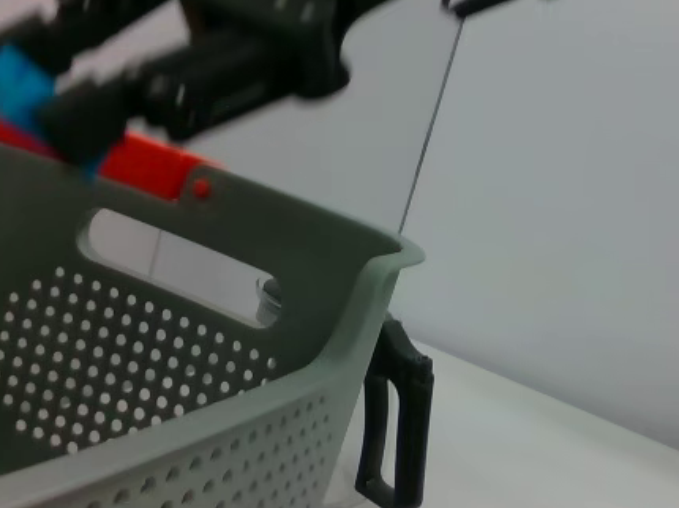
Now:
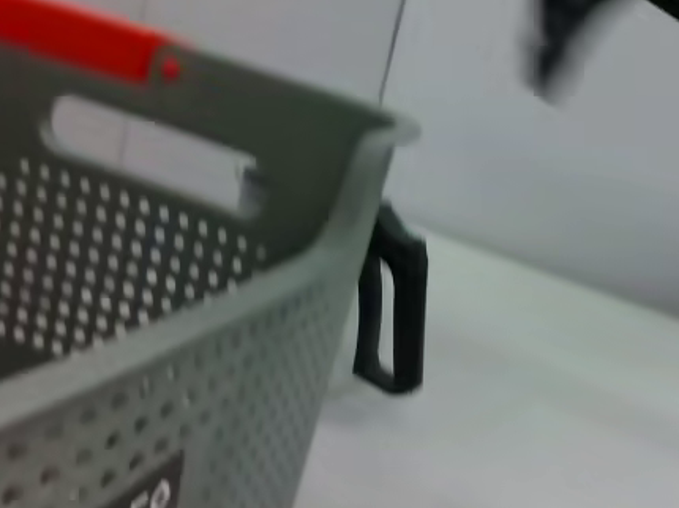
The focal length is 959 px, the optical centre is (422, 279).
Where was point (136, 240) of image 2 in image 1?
[156, 347]
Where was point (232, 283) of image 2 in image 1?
[242, 391]
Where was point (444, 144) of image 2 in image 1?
[462, 267]
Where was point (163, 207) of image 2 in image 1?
[184, 317]
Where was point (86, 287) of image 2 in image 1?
[105, 390]
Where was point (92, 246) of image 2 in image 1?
[115, 351]
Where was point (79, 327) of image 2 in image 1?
[95, 427]
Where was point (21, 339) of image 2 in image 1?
[39, 437]
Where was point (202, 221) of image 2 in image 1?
[219, 332]
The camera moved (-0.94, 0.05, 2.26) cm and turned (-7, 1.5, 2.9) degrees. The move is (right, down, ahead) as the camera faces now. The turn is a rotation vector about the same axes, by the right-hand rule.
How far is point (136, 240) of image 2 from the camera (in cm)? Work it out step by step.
In image 1: (156, 347)
Lens distortion: small
Corrected for the turn = (156, 347) rotated by (7, -1.5, -2.9) degrees = (130, 244)
Shift in x = 130 - 136 = -6 px, too small to triangulate
Depth: about 43.2 cm
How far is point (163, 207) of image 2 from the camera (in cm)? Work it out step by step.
In image 1: (184, 317)
Lens distortion: small
Corrected for the turn = (184, 317) rotated by (7, -1.5, -2.9) degrees = (156, 212)
Shift in x = 156 - 163 = -7 px, too small to triangulate
Depth: about 42.6 cm
